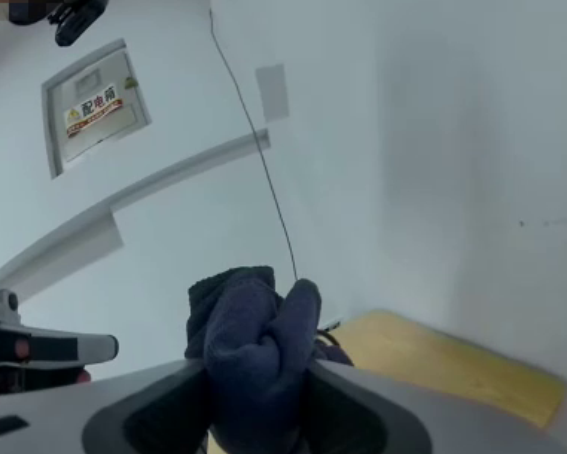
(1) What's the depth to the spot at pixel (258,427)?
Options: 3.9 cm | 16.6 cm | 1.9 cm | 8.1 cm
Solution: 8.1 cm
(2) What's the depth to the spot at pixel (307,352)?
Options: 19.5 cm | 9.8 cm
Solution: 9.8 cm
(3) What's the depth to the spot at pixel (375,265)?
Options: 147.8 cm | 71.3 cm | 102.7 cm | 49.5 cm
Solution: 71.3 cm
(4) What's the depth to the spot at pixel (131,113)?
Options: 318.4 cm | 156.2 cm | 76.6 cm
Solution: 76.6 cm
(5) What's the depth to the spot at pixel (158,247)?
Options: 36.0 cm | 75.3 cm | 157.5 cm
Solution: 75.3 cm
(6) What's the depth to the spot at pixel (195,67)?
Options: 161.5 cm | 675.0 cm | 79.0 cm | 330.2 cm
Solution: 79.0 cm
